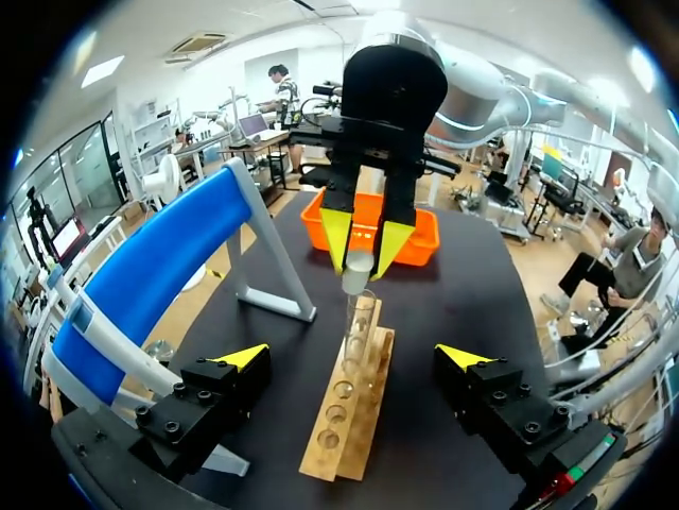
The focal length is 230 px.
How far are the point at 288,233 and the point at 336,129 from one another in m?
0.454

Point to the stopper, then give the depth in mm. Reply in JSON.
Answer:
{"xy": [358, 258], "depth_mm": 141}

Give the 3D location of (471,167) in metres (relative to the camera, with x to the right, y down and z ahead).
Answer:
(2.374, -1.935, 3.658)

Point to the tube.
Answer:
[355, 320]

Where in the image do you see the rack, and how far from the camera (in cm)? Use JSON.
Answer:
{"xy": [340, 430], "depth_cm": 18.4}

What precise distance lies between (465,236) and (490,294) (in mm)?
215

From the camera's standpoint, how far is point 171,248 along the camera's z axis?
15.2 centimetres

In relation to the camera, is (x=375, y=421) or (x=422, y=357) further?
(x=422, y=357)

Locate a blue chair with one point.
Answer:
[150, 276]

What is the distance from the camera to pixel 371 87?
11.1 centimetres

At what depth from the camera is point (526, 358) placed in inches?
11.91

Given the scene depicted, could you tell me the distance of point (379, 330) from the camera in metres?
0.354

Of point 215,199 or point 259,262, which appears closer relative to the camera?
point 215,199

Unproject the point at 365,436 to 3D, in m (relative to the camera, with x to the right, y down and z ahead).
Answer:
(0.020, 0.222, 0.233)

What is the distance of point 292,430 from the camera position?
0.796 ft

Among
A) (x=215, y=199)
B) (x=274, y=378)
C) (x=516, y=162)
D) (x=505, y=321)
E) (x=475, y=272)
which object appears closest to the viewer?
(x=215, y=199)

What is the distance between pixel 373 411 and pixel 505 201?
2.251 metres

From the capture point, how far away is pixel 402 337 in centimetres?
35.9

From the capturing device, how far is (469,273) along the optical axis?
0.470m

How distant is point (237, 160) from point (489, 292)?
517 mm

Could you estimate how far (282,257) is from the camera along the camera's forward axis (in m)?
0.300
